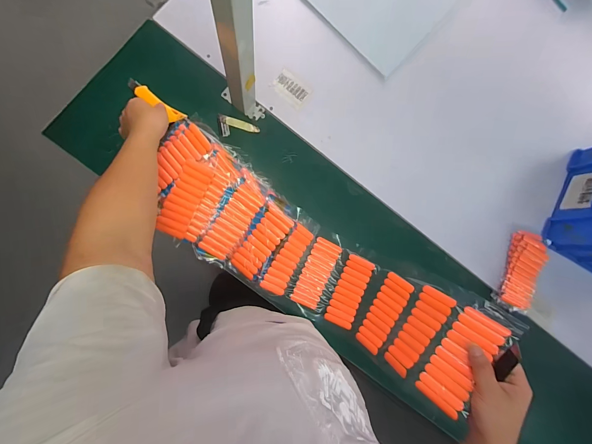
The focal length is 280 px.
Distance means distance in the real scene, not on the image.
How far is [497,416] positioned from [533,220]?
0.649m

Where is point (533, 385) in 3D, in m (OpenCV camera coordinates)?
(0.697, 0.481, 0.825)

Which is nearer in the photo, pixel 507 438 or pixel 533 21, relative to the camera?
pixel 507 438

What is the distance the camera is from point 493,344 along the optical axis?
39.9 centimetres

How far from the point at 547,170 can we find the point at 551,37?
40.7 centimetres

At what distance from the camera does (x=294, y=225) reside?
23.38 inches

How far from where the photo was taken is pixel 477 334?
1.361 ft

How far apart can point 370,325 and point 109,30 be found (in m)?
2.459

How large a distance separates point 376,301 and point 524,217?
569 millimetres

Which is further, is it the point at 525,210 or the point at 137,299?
the point at 525,210

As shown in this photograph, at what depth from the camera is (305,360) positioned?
31.9 cm

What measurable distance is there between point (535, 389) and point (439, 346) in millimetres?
667

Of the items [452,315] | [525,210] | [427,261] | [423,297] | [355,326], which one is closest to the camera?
[452,315]

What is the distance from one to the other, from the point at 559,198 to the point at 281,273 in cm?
78.6

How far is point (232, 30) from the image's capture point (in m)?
0.397

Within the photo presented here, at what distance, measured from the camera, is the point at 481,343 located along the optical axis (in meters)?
0.406

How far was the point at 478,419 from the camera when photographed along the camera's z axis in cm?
36.3

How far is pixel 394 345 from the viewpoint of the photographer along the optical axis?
50.5 centimetres

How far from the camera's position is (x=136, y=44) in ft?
2.161

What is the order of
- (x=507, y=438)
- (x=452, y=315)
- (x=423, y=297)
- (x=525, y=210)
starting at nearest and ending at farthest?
(x=507, y=438) < (x=452, y=315) < (x=423, y=297) < (x=525, y=210)

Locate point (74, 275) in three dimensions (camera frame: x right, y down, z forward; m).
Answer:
(-0.199, 0.048, 0.252)

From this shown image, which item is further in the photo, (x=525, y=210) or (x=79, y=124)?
(x=525, y=210)

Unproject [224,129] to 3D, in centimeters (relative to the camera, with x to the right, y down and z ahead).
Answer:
(-16.5, -21.3, 65.1)
